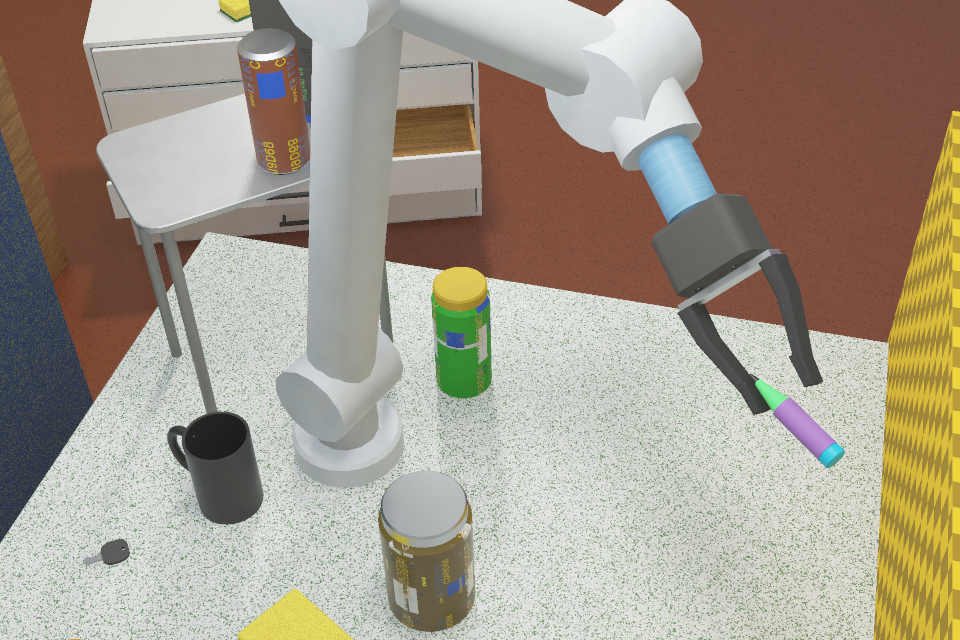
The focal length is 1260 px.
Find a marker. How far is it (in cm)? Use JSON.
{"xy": [801, 425], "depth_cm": 91.7}
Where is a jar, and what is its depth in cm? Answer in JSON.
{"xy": [462, 332], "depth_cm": 133.5}
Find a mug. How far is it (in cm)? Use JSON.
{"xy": [223, 479], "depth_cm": 124.4}
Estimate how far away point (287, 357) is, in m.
1.47
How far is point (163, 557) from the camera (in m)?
1.26
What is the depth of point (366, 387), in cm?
125.8
